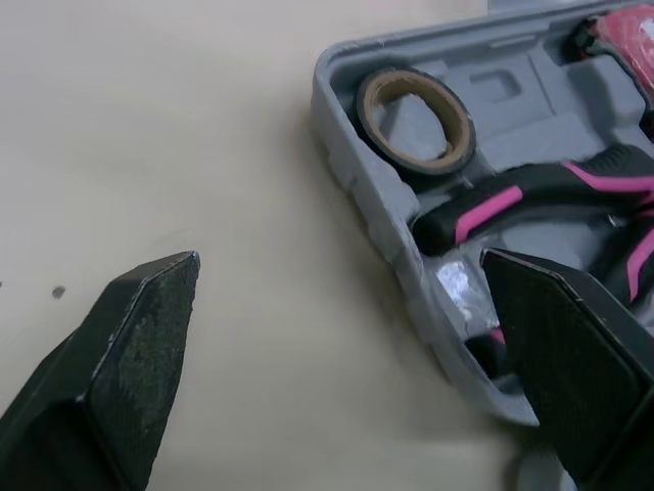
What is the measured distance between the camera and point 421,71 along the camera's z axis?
14.3cm

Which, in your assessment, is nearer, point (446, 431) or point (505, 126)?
point (446, 431)

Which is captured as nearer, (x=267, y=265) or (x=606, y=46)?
(x=267, y=265)

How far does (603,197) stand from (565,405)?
0.11m

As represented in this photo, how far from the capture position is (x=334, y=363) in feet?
0.38

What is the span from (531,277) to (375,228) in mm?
54

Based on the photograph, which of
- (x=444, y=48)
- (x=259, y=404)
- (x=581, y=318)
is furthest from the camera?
(x=444, y=48)

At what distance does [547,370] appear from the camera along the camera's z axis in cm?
7.2

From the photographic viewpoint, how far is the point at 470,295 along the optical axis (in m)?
0.12

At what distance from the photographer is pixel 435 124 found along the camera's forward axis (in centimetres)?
13.7

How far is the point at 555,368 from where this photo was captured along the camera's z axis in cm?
6.9

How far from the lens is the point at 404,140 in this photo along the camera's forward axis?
0.13 metres

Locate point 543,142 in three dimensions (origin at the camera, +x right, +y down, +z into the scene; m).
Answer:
(0.084, -0.040, 0.152)

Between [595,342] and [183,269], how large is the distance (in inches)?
3.11

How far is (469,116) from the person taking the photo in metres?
0.14

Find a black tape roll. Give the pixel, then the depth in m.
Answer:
(414, 121), 0.135 m

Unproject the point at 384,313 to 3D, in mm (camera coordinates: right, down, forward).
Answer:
(18, 21, 124)

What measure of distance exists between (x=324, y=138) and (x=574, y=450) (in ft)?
0.35
